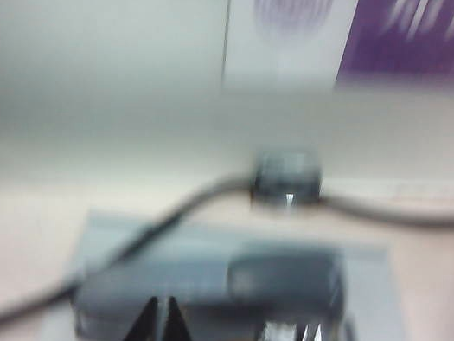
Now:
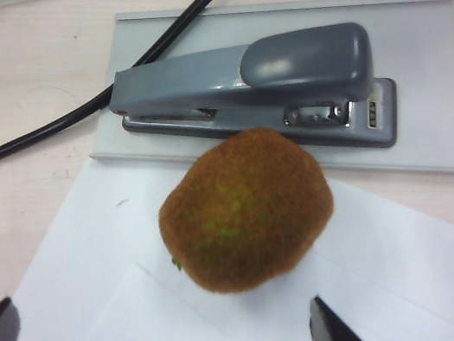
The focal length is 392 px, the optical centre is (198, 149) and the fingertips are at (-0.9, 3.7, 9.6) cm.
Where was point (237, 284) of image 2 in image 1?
out of view
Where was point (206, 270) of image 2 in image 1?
out of view
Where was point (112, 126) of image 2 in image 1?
[58, 329]
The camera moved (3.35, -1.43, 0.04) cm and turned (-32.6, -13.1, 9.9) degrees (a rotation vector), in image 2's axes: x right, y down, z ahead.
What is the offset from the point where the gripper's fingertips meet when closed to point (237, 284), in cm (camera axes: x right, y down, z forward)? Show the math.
Match in image 1: out of view, so can't triangulate
Depth ≈ 13.4 cm
Right of the camera = (x − centre x) × depth / focal length = (237 − 198) × 13.4 / 392 = 1.3 cm
Down from the camera = (y − centre y) × depth / focal length = (284 − 149) × 13.4 / 392 = 4.6 cm
Offset = (right, down, depth) − fingertips = (1.3, 4.6, 13.4) − (-0.9, 3.7, 9.6) = (2.2, 0.9, 3.8) cm
Between the fingers? no
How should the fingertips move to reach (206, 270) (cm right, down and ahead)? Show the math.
Match in image 1: out of view, so can't triangulate
Depth ≈ 13.6 cm
Right of the camera = (x − centre x) × depth / focal length = (206 − 198) × 13.6 / 392 = 0.3 cm
Down from the camera = (y − centre y) × depth / focal length = (270 − 149) × 13.6 / 392 = 4.2 cm
Offset = (right, down, depth) − fingertips = (0.3, 4.2, 13.6) − (-0.9, 3.7, 9.6) = (1.2, 0.5, 4.0) cm
Between the fingers? no
